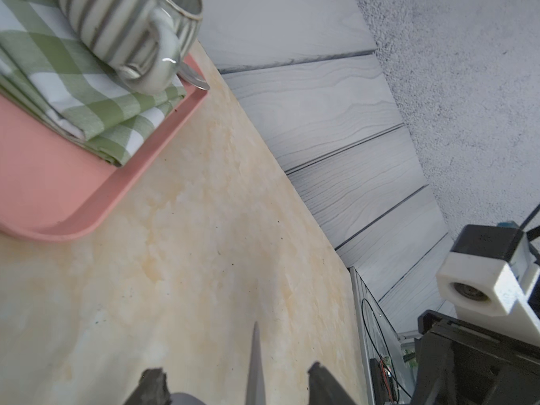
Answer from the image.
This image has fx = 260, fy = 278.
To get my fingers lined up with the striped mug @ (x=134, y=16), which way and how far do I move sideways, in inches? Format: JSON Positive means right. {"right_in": -2.4}
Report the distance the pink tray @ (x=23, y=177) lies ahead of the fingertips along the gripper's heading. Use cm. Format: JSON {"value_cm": 7.3}
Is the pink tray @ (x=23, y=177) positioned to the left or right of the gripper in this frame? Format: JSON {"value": "left"}
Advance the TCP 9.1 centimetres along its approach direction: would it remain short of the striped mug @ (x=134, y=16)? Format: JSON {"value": true}
